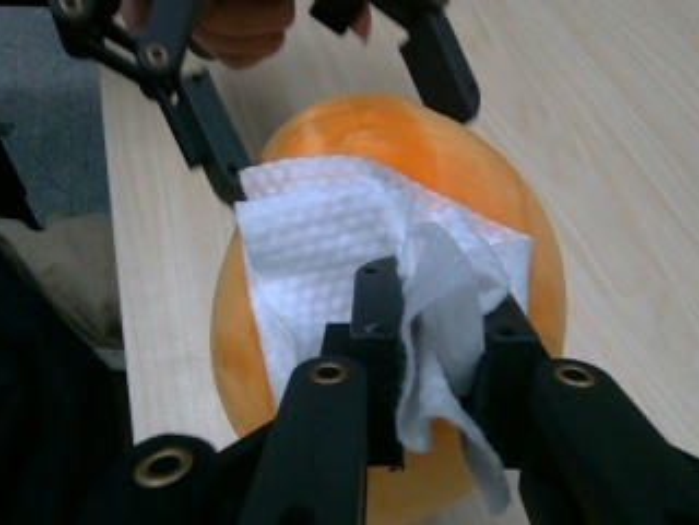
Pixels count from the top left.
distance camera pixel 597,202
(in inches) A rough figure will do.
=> 10 in
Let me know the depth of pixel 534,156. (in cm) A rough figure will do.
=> 27 cm
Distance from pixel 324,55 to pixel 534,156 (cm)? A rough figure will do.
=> 15 cm
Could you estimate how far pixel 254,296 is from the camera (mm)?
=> 107 mm
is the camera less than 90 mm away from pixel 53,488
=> no
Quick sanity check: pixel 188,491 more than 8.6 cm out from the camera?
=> no
